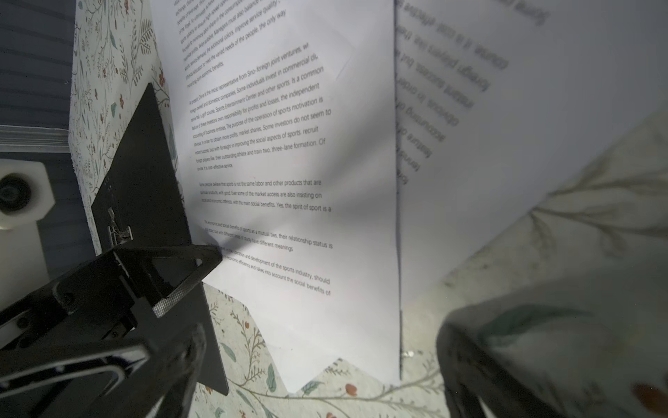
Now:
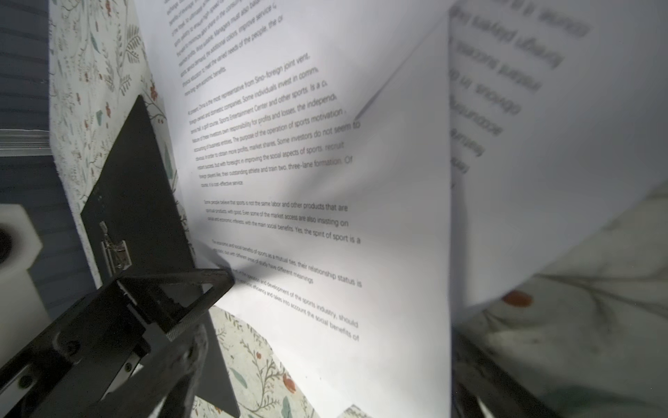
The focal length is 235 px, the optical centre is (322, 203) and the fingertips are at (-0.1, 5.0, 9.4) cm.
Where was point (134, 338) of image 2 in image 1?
[122, 308]
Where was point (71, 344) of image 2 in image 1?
[67, 295]
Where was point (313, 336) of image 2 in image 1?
[292, 298]
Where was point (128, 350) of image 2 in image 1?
[116, 319]
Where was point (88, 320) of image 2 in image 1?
[86, 274]
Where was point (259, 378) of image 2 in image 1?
[247, 349]
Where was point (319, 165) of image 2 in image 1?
[298, 147]
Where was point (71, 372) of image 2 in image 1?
[65, 321]
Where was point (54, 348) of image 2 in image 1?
[53, 295]
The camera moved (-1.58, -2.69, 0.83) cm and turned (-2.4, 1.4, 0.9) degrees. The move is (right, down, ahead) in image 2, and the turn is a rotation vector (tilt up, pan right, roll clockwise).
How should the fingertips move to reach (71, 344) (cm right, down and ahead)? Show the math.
In image 1: (67, 295)
Lens distortion: small
Without the rotation = (67, 295) rotated by (2.4, -1.4, -0.9) degrees = (60, 290)
Disparity in y = 290 - 344 = -54 px
Pixels from centre = 290 - 203 = 87 px
Depth = (focal length * move down - pixels from centre * move ahead) / disparity = (235 * (-2.69) - 87 * 0.83) / (-54) = (-632.15 - 72.21) / (-54) = -704.36 / (-54) = 13.0 cm
Right of the camera ≈ -14.0 cm
Down from the camera ≈ 7.4 cm
Offset = (right, down, depth) - fingertips = (-14.0, 7.4, 13.0) - (-0.1, 5.0, 9.4) = (-13.9, 2.4, 3.6) cm
Between the fingers? no
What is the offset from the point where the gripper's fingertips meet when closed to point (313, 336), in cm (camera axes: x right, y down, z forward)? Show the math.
In image 1: (292, 298)
Lens distortion: small
Without the rotation = (292, 298) rotated by (2.4, -1.4, -0.9) degrees = (288, 288)
Disparity in y = 288 - 336 = -48 px
Pixels from centre = 288 - 203 = 85 px
Depth = (focal length * move down - pixels from centre * move ahead) / disparity = (235 * (-2.69) - 85 * 0.83) / (-48) = (-632.15 - 70.55) / (-48) = -702.7 / (-48) = 14.6 cm
Right of the camera ≈ -0.5 cm
Down from the camera ≈ 7.8 cm
Offset = (right, down, depth) - fingertips = (-0.5, 7.8, 14.6) - (-0.1, 5.0, 9.4) = (-0.4, 2.8, 5.2) cm
Between the fingers? no
